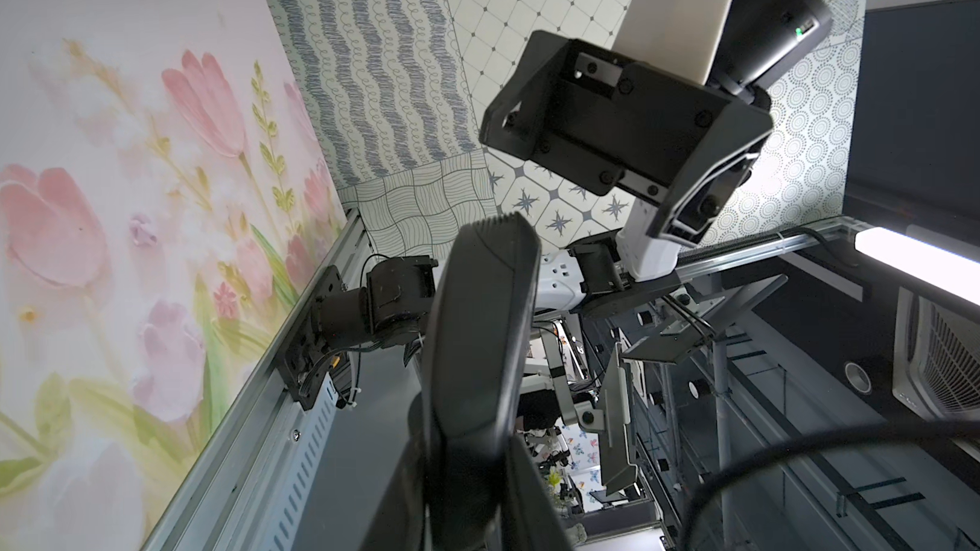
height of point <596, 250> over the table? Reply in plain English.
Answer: It's 0.367 meters up.
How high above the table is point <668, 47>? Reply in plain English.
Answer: It's 0.346 meters up.
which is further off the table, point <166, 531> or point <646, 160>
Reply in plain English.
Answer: It's point <646, 160>.
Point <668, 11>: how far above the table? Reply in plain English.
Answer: It's 0.345 meters up.
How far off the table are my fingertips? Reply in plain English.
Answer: The tips are 0.217 meters up.
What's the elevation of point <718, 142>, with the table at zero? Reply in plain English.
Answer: It's 0.338 meters up.
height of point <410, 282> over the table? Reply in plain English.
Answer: It's 0.138 meters up.
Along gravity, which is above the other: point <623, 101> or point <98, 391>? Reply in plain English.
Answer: It's point <623, 101>.
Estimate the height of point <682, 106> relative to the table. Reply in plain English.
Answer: It's 0.344 meters up.
